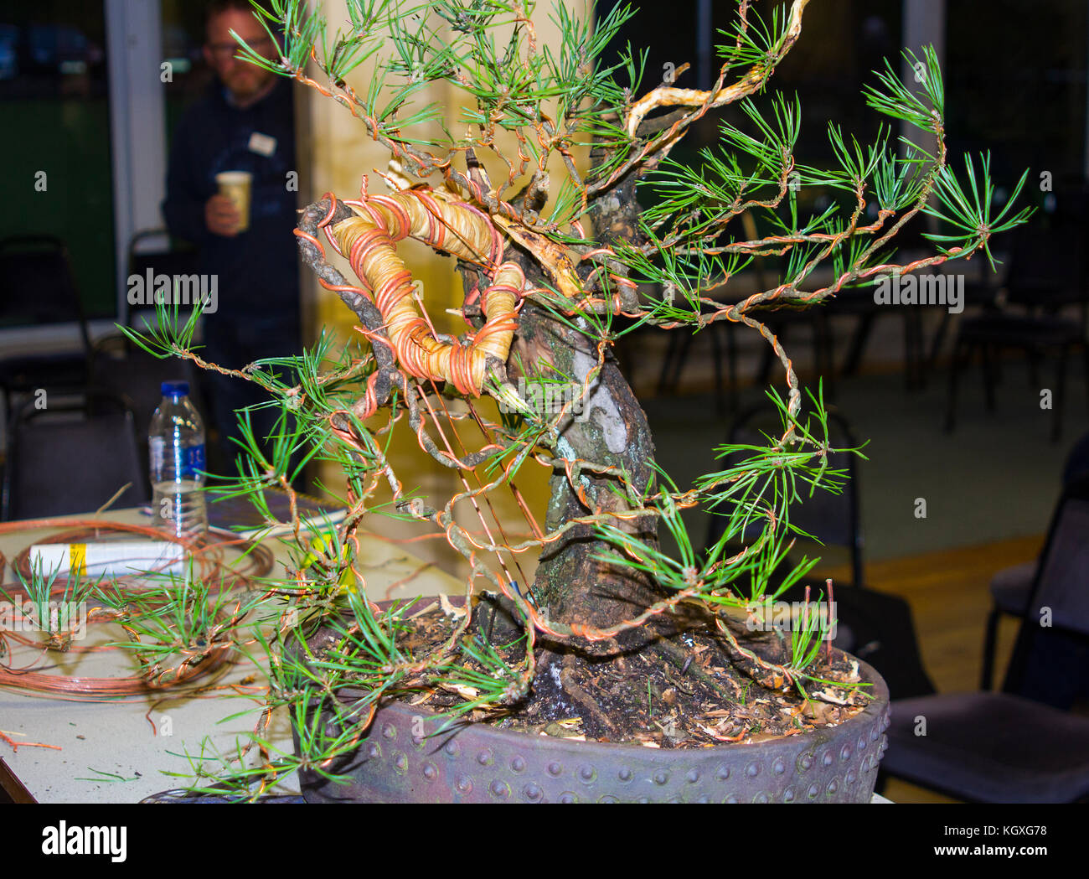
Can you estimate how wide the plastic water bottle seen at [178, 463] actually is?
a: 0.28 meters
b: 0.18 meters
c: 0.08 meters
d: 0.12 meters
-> c: 0.08 meters
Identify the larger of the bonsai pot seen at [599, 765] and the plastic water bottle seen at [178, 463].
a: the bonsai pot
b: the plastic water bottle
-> a: the bonsai pot
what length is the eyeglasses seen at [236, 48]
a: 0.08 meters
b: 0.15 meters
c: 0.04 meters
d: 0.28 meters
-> b: 0.15 meters
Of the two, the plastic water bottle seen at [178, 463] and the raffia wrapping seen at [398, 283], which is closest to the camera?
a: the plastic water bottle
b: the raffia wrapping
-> b: the raffia wrapping
